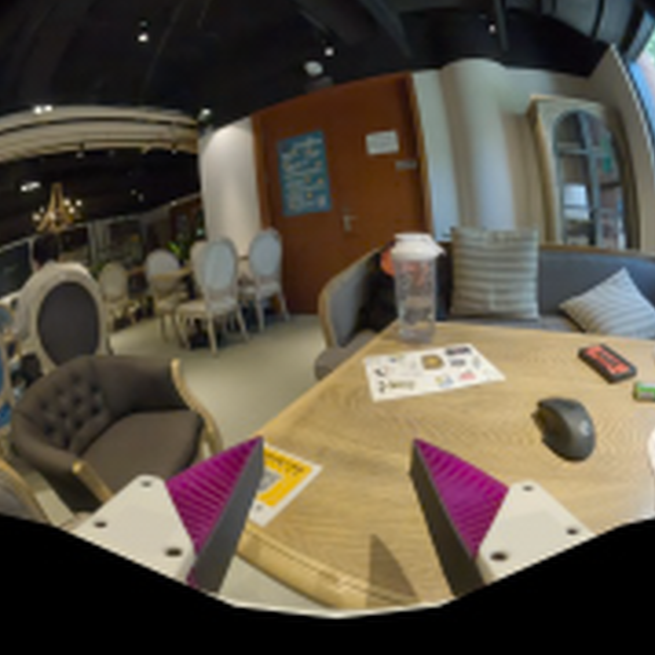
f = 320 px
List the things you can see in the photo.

There is a wooden table with a clear bottle, a black mouse, printed sheets and a red and black item, along with chairs, cushions, a sofa, a door and a cabinet.

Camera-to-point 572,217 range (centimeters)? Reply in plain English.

I'd estimate 175.7 centimetres.

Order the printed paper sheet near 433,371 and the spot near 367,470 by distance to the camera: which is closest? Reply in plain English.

The spot near 367,470 sits closer.

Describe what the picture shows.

A two-fingered gripper with purple pads is held open over a wooden table with a few objects on it, in a café-like room with upholstered chairs and a sofa.

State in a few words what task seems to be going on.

Reaching over a table with an open gripper

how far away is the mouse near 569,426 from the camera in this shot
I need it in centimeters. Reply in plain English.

It's 27.6 centimetres away.

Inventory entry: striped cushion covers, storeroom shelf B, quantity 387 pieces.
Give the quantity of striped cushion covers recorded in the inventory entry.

The recorded quantity is 387 pieces.

